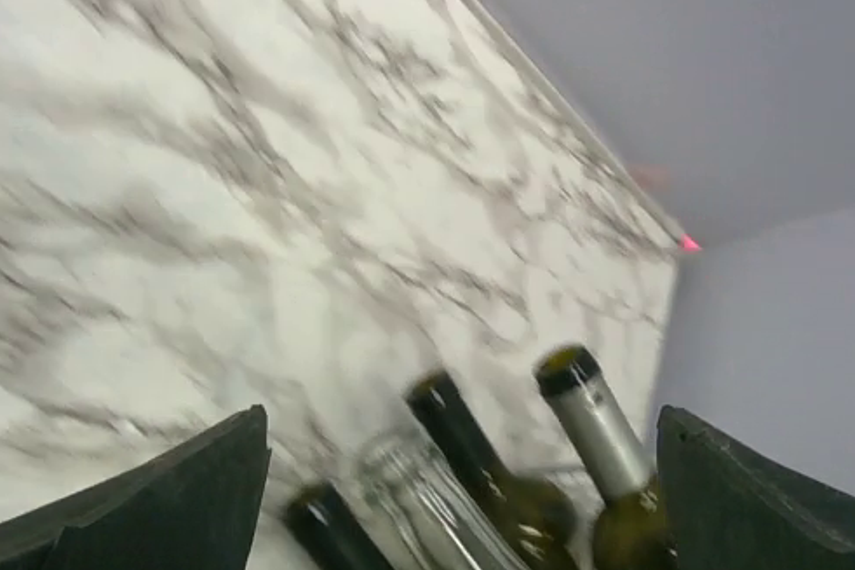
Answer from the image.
<question>Pushing the black cap located at (565, 366) in a straight line until it touches the bare marble: which way does the black cap located at (565, 366) travel in the camera's view, right or left? Return JSON.</question>
<answer>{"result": "left"}</answer>
<question>Fill the blank with left or right so the sentence is incorrect for the camera view: 'The gripper is not to the ___ of the bare marble.'
Return JSON.</question>
<answer>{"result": "right"}</answer>
<question>Would turning the camera to the left make the black cap located at (565, 366) drift toward the edge of the frame? Return JSON.</question>
<answer>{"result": "yes"}</answer>
